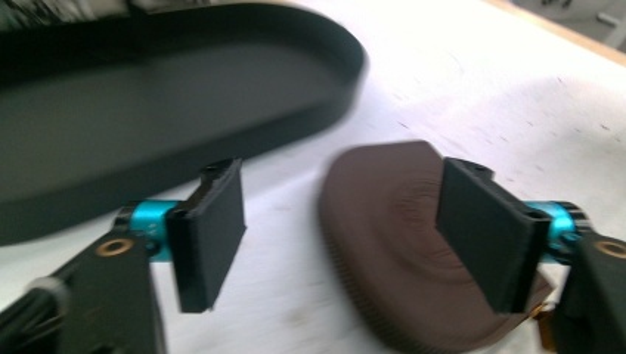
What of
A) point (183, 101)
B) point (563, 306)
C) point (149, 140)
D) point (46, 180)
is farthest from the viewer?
point (183, 101)

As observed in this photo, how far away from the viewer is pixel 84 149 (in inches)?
7.40

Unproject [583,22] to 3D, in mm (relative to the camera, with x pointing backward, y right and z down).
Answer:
(-2462, 2092, -1195)

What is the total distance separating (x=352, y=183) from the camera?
0.605ft

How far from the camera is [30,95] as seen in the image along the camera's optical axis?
0.211 m

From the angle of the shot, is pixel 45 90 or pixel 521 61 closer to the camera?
pixel 45 90

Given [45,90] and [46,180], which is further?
[45,90]

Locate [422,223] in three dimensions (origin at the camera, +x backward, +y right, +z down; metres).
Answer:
(-0.171, 0.059, 0.025)

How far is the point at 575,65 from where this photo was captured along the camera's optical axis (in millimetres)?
359

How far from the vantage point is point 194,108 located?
0.738 ft

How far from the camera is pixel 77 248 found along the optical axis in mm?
149

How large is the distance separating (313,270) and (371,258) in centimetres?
2.9

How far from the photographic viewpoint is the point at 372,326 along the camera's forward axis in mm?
143

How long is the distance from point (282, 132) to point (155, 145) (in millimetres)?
79

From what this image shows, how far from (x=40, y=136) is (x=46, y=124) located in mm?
11

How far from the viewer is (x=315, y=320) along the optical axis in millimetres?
142

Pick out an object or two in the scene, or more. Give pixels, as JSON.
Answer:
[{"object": "tray", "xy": [340, 89]}, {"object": "pouch", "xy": [399, 244]}]

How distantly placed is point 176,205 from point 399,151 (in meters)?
0.160
